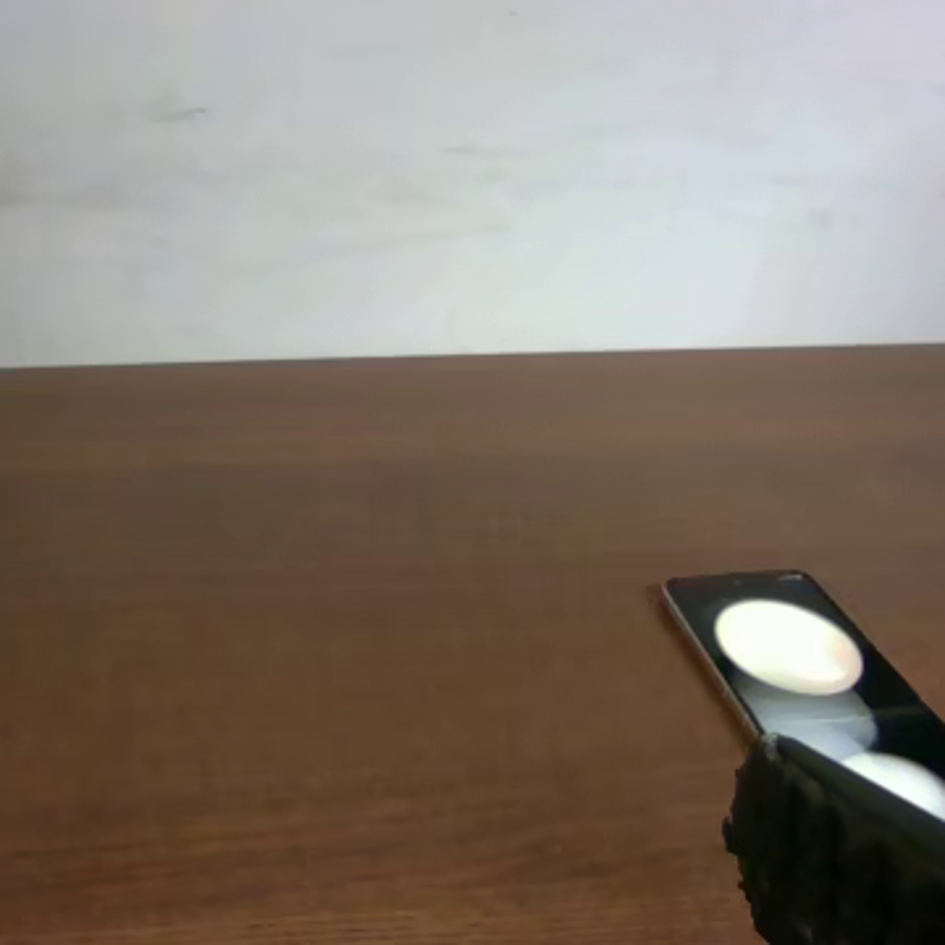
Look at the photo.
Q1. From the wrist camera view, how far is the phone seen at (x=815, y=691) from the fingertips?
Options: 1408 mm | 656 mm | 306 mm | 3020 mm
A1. 306 mm

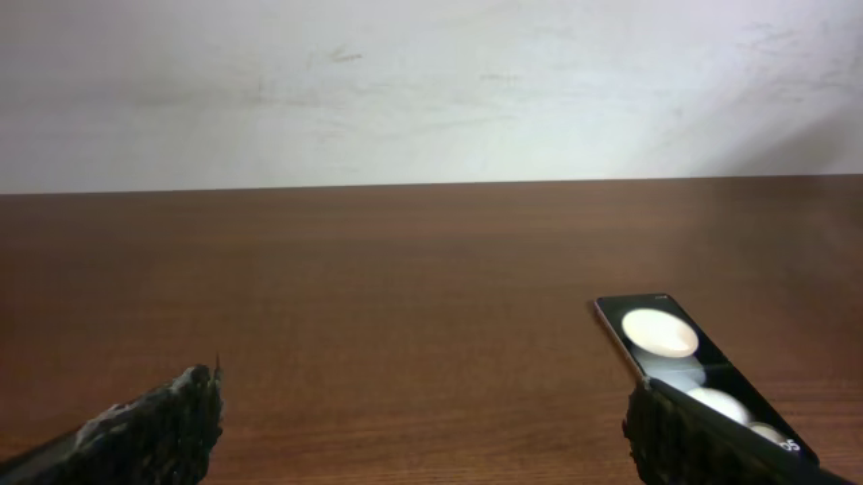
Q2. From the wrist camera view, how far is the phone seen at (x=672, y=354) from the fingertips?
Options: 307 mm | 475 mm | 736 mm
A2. 307 mm

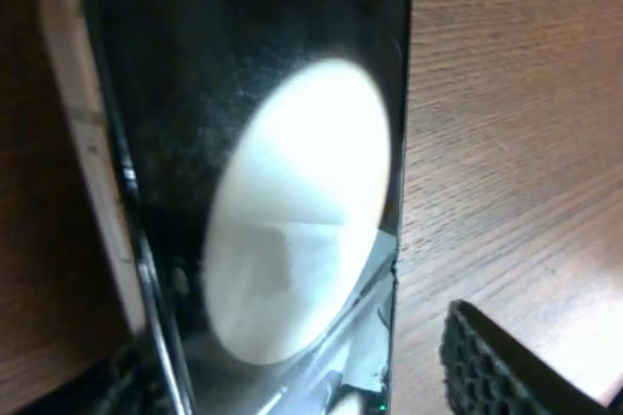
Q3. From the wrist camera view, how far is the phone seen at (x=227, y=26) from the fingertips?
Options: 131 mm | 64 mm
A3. 64 mm

